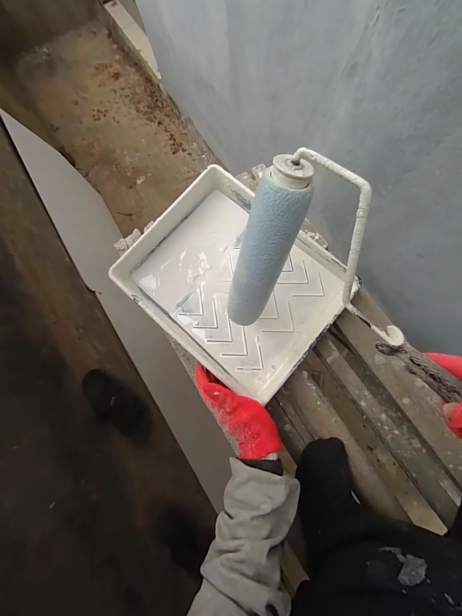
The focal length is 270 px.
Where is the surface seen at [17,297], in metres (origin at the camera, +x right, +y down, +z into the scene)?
(-0.743, -0.046, 0.975)

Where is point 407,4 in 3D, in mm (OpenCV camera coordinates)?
(265, -457, 350)

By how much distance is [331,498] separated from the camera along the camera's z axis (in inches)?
16.88

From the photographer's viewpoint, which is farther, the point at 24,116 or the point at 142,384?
the point at 24,116

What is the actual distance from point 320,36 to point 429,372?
68.0cm

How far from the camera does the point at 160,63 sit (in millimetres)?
1469

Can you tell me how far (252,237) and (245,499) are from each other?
0.326 meters

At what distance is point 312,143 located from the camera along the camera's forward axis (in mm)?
731

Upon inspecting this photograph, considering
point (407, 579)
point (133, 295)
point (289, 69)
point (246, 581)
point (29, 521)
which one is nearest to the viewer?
point (407, 579)

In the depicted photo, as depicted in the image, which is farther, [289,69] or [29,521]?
[289,69]

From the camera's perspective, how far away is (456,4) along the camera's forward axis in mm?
305

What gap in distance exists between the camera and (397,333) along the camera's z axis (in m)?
0.250

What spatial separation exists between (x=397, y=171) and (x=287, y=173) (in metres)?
0.492

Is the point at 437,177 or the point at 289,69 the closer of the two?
the point at 437,177

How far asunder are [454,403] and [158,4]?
167.2 cm

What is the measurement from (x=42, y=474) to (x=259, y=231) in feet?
2.421

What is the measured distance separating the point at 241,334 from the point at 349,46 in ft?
1.919

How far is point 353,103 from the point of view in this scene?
53.1 centimetres

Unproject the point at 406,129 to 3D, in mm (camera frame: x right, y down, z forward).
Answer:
(339, -345, 467)

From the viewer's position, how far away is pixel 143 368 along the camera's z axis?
1.006m

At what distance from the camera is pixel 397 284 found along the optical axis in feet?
2.633

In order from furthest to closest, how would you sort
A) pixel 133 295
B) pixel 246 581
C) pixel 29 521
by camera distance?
pixel 29 521, pixel 133 295, pixel 246 581

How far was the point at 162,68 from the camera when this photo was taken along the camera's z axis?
1.468 metres
